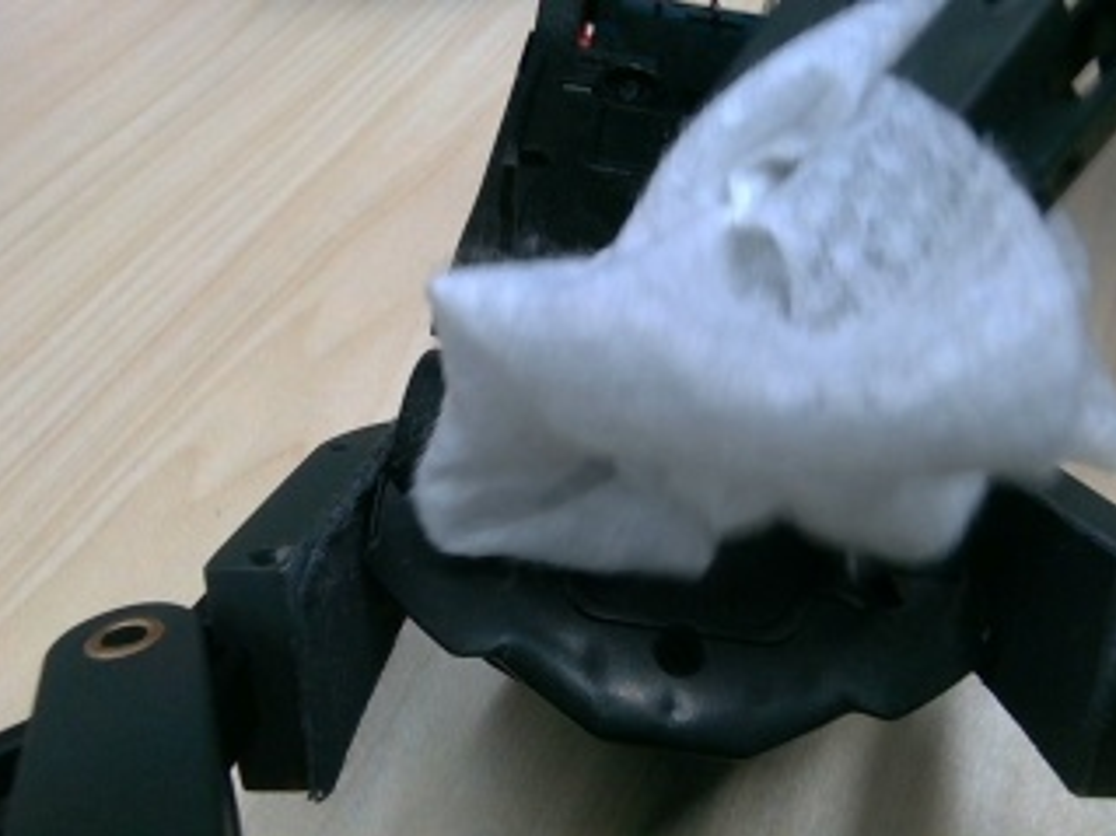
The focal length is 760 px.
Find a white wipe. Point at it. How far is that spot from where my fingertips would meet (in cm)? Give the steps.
Where the fingertips would meet: at (663, 470), depth ≈ 11.4 cm
White wipe: at (813, 358), depth ≈ 5.1 cm
Ahead = object depth − fingertip depth = 5.1 − 11.4 = -6.3 cm
Right of the fingertips ≈ 0.5 cm
Down from the fingertips ≈ -1.2 cm
Distance = √(ahead² + right² + down²) = √((-6.3)² + 0.5² + (-1.2)²) = 6.4 cm
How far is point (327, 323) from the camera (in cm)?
16.7
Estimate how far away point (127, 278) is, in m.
0.186
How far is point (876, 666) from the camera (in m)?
0.072
